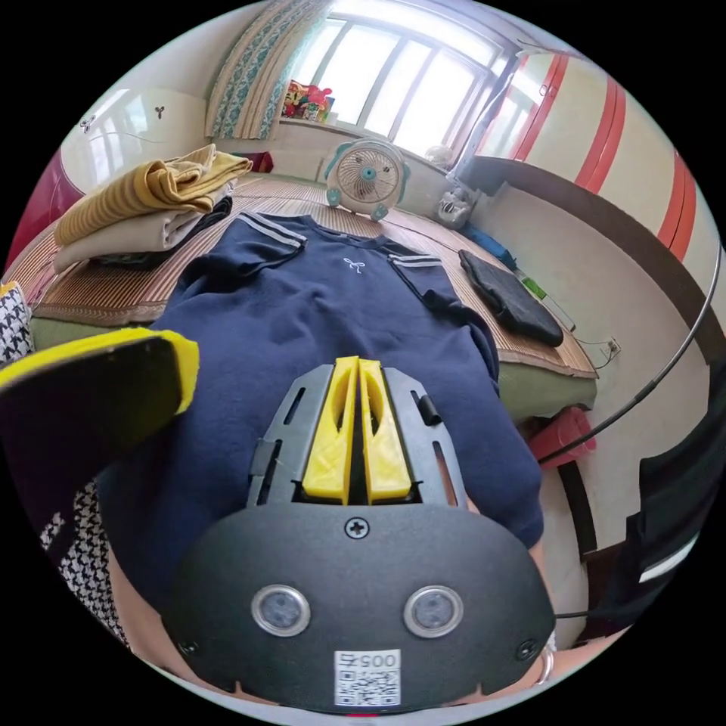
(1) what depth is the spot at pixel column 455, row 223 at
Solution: About 57.6 inches from the camera.
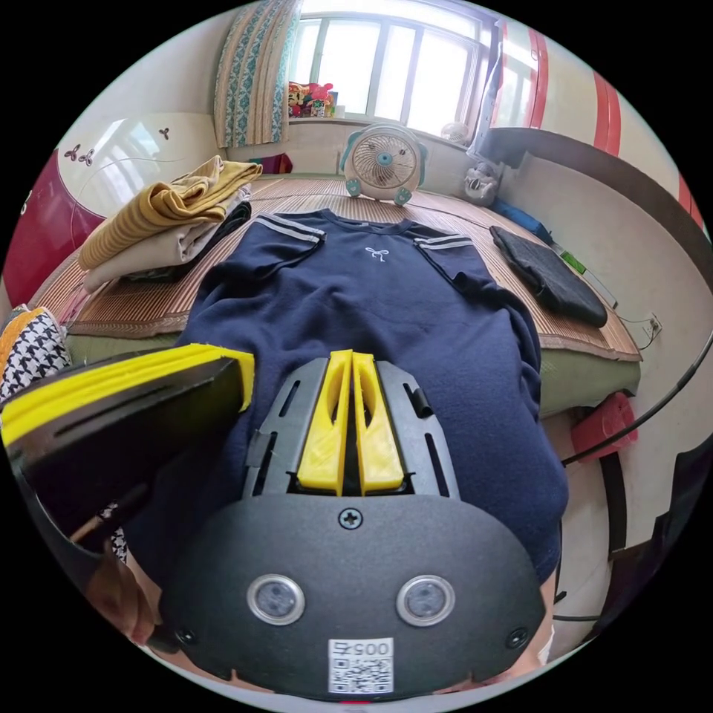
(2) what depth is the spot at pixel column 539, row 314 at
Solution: About 12.6 inches from the camera.
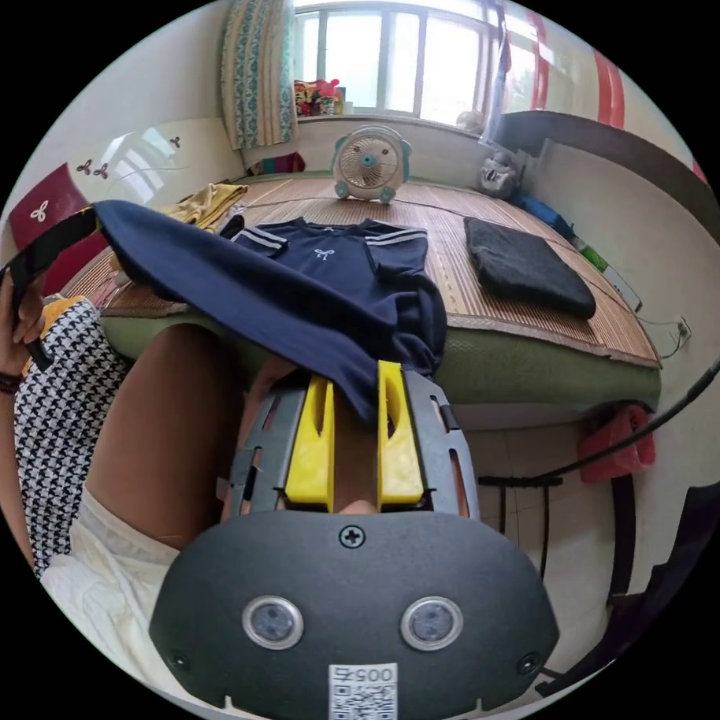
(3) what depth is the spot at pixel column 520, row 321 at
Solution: About 14.2 inches from the camera.
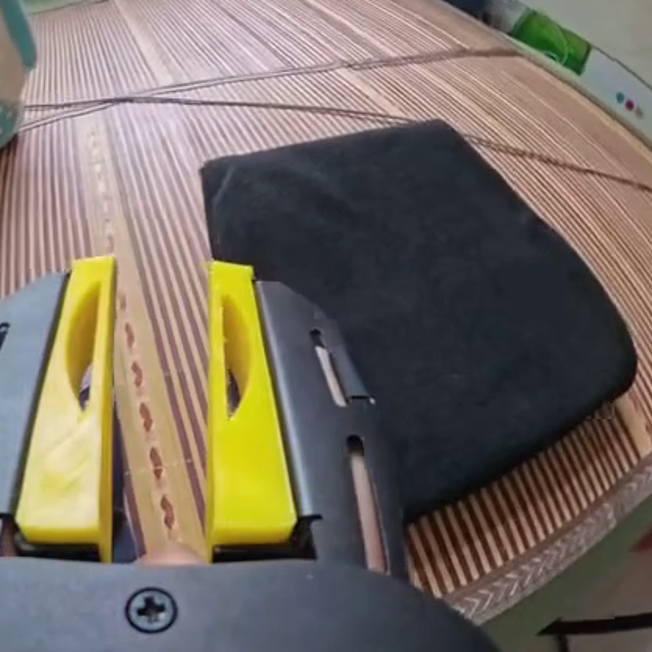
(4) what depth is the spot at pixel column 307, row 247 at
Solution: About 15.2 inches from the camera.
